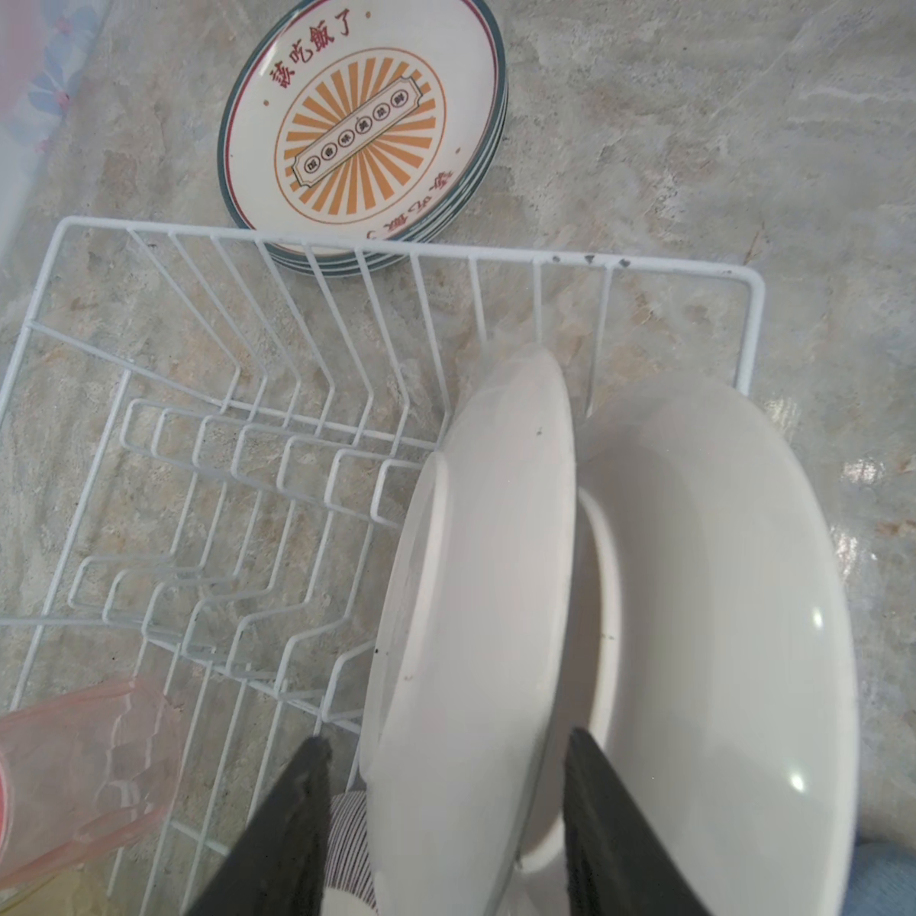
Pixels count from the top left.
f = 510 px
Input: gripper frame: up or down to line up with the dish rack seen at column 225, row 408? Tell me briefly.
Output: You'd move down.
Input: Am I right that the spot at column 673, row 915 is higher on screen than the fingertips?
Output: No.
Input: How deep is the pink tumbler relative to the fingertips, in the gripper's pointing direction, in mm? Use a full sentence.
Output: The approach depth from the fingertips to the pink tumbler is about 91 mm.
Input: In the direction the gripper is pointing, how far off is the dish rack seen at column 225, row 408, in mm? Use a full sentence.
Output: Moving straight along its axis, the tool tip reaches the level of the dish rack after 280 mm.
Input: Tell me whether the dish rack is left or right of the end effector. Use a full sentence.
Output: In this image, the dish rack sits on the gripper's left.
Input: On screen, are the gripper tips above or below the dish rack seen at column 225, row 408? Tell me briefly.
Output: In the picture, the gripper tips are below the dish rack seen at column 225, row 408.
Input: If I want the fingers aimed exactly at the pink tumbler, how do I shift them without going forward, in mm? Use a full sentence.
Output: The lateral and vertical move bringing the gripper in line with the pink tumbler is 173 mm left and 138 mm down.
